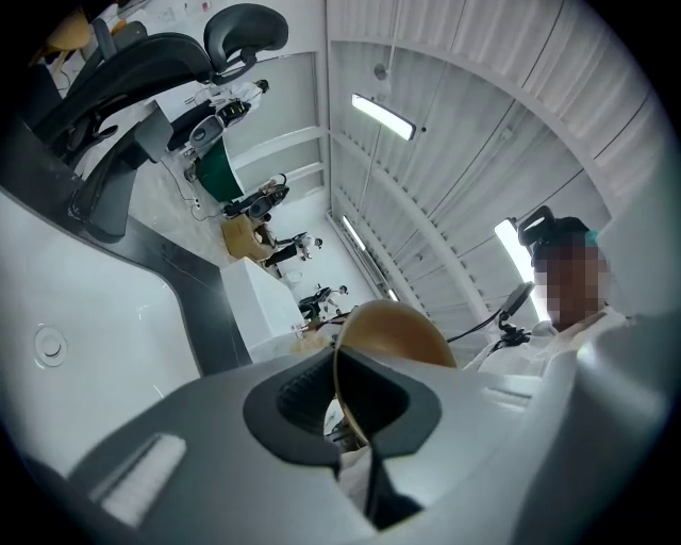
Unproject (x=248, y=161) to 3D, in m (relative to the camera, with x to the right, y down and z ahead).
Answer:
(-1.827, -2.214, 2.713)

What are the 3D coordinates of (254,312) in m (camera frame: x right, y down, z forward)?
(-0.598, 0.321, 1.075)

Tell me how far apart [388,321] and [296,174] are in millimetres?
4463

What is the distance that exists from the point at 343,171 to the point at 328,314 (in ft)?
11.859

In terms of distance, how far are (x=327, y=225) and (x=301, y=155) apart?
6.820 ft

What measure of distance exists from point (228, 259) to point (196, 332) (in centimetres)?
223.7

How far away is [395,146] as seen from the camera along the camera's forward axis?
6.476 ft

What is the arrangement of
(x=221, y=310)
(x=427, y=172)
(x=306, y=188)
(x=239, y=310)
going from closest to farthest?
(x=221, y=310) → (x=239, y=310) → (x=427, y=172) → (x=306, y=188)

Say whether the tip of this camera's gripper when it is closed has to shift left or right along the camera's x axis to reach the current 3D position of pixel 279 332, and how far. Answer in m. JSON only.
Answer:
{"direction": "left", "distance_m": 0.453}

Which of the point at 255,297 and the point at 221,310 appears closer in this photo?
the point at 221,310

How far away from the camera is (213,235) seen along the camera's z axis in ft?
6.209

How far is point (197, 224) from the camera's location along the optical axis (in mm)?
1591

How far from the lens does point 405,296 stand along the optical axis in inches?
134.60

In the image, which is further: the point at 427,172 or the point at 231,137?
the point at 231,137

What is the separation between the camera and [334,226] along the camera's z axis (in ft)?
15.403

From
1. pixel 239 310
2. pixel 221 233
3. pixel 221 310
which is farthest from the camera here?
pixel 221 233

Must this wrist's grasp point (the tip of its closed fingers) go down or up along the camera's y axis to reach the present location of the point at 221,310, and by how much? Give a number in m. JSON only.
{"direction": "down", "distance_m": 0.059}

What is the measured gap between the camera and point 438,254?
81.07 inches

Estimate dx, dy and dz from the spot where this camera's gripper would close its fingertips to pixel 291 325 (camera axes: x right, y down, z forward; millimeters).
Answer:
(-468, 514, 1413)

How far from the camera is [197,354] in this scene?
0.224m

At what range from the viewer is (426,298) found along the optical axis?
3085mm

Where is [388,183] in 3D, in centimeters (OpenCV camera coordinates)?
(83.9, -137.8, 236.8)

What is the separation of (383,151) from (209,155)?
2858 mm

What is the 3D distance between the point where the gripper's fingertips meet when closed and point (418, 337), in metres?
0.080

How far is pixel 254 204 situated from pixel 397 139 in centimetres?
257.9

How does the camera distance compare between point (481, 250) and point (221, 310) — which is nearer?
point (221, 310)

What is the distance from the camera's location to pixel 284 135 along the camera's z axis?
2790 mm
